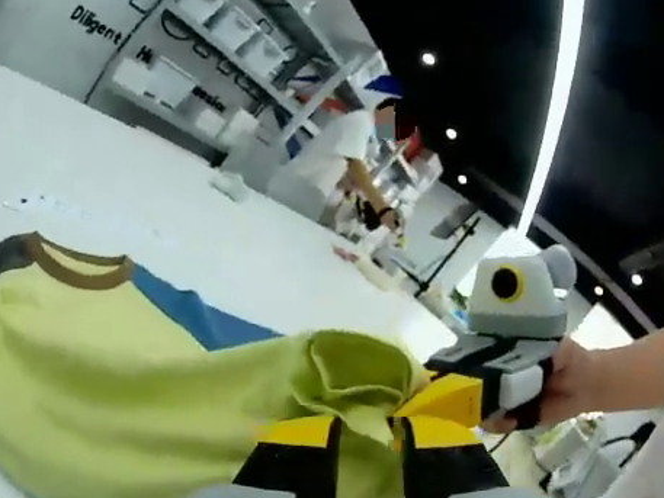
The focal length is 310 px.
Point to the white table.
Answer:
(80, 174)

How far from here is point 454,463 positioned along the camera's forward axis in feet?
0.21

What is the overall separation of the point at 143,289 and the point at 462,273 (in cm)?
547.4

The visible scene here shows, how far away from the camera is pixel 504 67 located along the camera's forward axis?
2368 millimetres

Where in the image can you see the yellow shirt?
(124, 379)

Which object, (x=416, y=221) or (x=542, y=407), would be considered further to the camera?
(x=416, y=221)

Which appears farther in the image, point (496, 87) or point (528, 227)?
point (528, 227)

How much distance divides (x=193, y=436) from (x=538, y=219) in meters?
5.48

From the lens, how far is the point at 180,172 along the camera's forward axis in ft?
2.51

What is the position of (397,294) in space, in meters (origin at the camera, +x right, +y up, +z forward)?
(0.328, -0.226, 1.519)

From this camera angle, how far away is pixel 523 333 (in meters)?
0.19

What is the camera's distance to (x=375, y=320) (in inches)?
33.72

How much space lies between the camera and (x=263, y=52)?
6.052 feet

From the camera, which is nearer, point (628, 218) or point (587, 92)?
point (587, 92)

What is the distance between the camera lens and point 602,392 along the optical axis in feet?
0.56

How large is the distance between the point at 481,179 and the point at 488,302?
17.277ft

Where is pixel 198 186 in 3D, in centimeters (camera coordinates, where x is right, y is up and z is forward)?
(-36.3, 17.2, 76.9)

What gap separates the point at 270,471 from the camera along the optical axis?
6.4cm

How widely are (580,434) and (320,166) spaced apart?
426.8 cm
